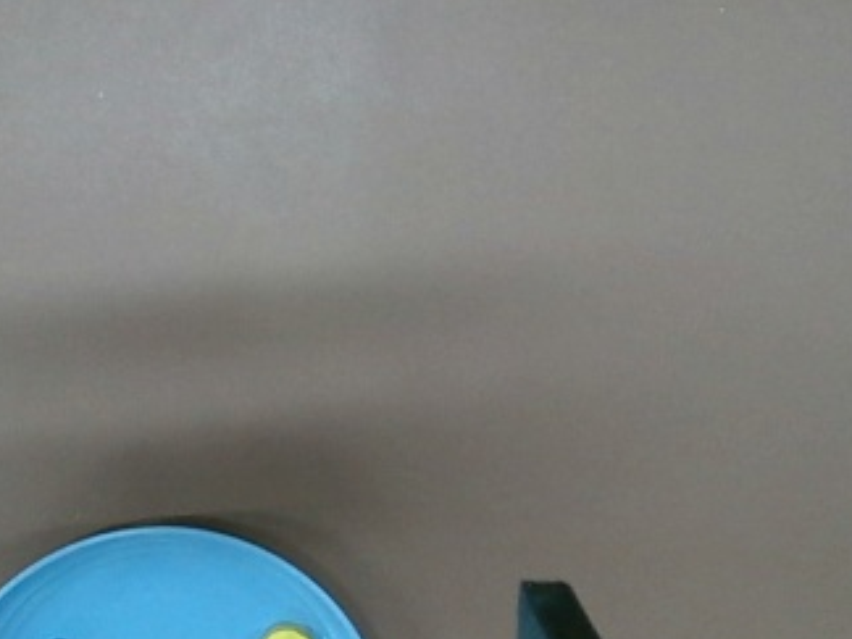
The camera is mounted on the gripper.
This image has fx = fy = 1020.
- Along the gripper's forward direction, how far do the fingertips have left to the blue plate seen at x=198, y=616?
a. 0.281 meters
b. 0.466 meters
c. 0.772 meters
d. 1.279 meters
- a.
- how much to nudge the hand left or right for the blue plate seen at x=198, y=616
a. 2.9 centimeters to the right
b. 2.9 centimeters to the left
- b.
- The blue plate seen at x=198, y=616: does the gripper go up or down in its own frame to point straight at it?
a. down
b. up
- a.
